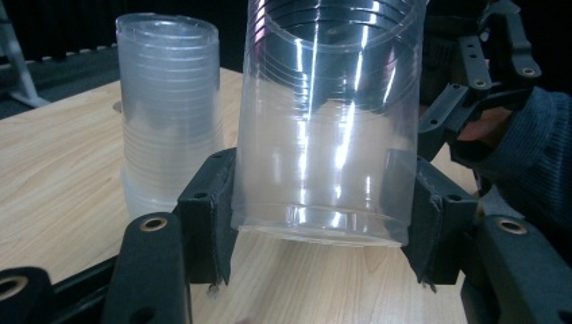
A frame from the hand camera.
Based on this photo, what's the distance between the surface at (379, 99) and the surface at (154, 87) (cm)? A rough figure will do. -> 12
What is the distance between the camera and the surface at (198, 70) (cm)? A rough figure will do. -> 15
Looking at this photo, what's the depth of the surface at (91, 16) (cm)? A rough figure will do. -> 206
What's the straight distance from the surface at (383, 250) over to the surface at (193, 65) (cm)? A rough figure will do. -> 24
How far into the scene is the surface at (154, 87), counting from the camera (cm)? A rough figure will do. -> 15
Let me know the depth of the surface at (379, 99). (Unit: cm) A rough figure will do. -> 8
